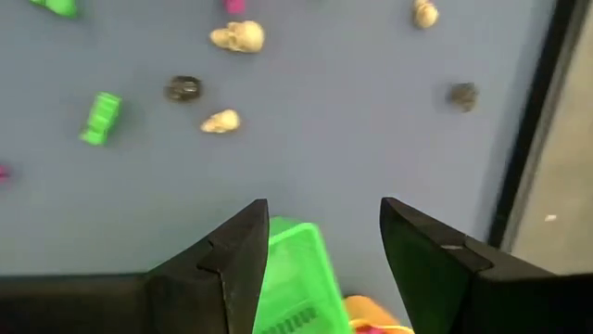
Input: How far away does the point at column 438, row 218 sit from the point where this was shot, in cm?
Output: 30 cm.
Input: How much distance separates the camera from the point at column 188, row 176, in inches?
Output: 9 in.
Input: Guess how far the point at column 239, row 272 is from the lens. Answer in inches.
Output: 3 in.
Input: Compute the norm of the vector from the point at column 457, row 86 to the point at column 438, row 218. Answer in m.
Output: 0.13 m.
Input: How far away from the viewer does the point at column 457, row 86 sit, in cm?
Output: 28 cm.
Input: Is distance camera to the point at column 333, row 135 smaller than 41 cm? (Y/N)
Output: Y.
